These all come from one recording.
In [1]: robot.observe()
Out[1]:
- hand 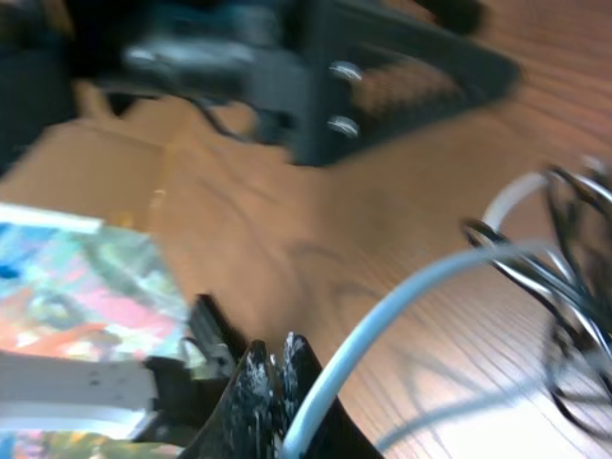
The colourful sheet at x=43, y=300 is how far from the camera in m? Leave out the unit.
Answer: 0.909
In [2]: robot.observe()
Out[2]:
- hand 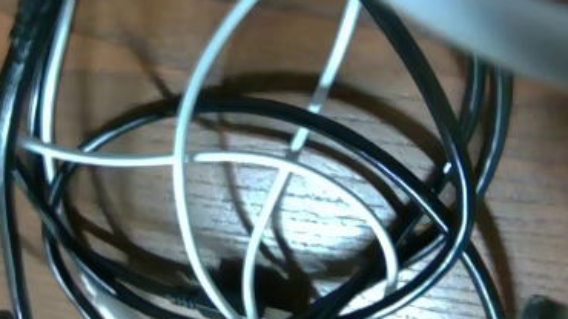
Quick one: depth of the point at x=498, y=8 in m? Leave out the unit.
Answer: 0.113
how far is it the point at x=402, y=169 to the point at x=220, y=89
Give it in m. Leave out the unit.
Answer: 0.054
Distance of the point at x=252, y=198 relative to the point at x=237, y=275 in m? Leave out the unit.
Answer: 0.027
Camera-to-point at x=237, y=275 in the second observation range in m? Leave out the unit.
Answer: 0.157
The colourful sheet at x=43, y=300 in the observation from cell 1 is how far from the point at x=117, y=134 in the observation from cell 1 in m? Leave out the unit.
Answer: 0.431
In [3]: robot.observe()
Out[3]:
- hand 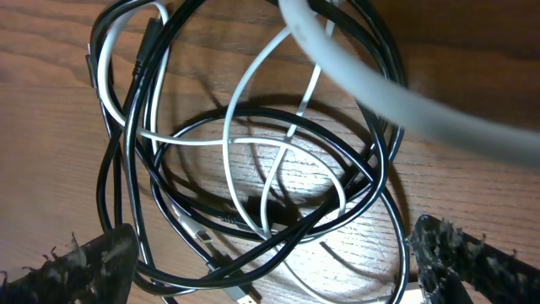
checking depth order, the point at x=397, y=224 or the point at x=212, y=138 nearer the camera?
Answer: point at x=397, y=224
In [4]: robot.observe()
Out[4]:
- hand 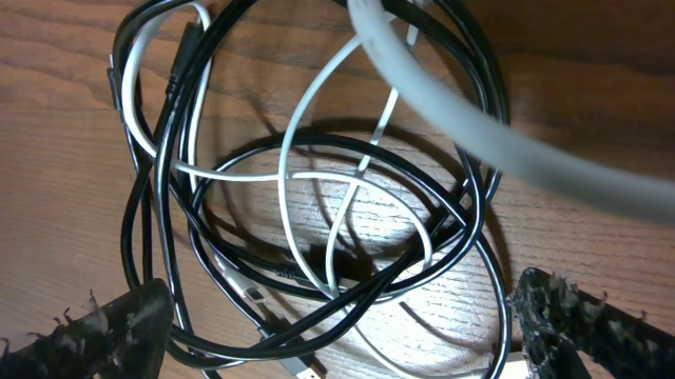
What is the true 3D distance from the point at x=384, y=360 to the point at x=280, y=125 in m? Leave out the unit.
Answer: 0.120
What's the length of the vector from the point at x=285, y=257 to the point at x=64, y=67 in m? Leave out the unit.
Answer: 0.148
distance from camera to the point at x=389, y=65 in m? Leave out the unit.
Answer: 0.117
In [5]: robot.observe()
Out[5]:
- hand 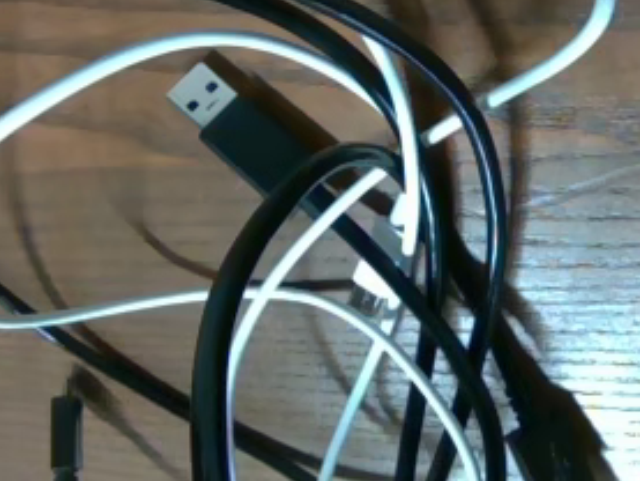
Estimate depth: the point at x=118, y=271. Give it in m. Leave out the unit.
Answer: 0.217
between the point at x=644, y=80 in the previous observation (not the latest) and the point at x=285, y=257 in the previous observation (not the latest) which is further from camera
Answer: point at x=285, y=257 in the previous observation (not the latest)
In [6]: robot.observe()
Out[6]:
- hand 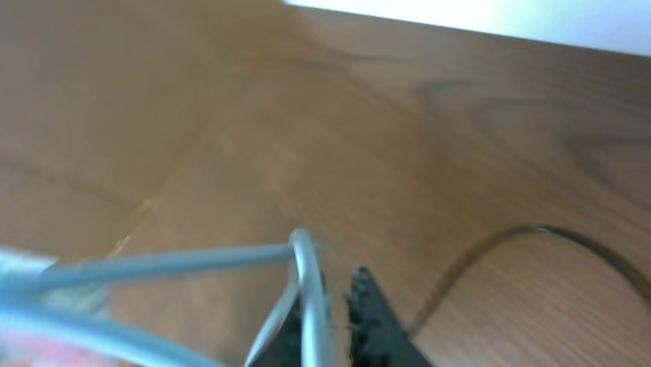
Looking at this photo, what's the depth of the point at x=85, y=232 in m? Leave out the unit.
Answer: 0.833
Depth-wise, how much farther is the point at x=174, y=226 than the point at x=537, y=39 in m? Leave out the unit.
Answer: 0.354
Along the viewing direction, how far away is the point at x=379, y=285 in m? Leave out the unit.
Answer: 0.404
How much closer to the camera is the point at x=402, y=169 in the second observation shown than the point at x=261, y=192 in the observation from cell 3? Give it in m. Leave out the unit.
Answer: 0.026
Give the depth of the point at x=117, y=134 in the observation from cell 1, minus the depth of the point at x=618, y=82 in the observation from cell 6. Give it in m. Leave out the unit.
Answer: 0.498
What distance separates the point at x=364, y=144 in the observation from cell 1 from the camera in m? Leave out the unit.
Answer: 0.169
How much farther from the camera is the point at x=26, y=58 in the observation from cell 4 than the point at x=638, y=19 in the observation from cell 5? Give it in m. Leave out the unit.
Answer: 0.040
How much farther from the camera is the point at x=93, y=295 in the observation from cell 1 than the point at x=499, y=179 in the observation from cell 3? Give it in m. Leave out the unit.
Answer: 0.857
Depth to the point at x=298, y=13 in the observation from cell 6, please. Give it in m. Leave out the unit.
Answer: 0.797
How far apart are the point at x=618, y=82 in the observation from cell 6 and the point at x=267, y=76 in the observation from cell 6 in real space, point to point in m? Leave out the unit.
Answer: 0.611
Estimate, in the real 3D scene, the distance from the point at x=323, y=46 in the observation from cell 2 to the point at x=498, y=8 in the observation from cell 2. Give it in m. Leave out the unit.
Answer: 0.040
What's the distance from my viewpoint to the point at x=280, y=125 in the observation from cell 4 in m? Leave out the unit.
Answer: 0.144
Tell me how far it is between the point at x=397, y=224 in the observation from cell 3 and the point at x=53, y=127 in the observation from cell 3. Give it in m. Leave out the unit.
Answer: 0.230
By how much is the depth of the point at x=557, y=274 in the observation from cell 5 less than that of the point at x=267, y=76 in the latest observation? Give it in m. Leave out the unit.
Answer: 0.607
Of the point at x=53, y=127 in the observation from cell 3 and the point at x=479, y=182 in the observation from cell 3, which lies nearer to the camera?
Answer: point at x=479, y=182 in the observation from cell 3
